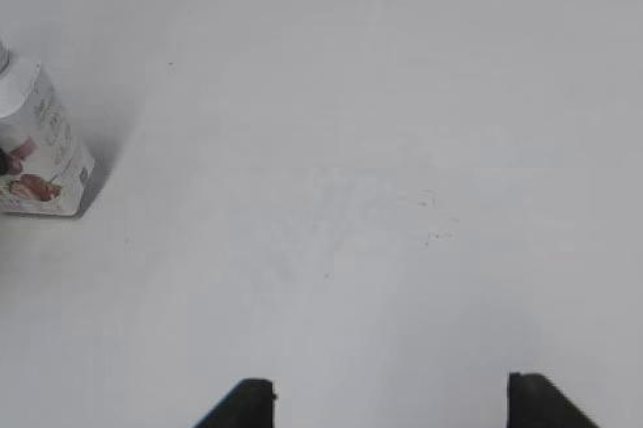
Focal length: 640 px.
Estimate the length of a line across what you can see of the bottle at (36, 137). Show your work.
Real span ≈ 10.4 cm
Opposite edges: (36, 59), (36, 215)
Span in the image = 215 - 59 = 156 px
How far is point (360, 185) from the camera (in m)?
0.480
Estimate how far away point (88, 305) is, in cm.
40.8
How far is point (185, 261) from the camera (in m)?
0.432
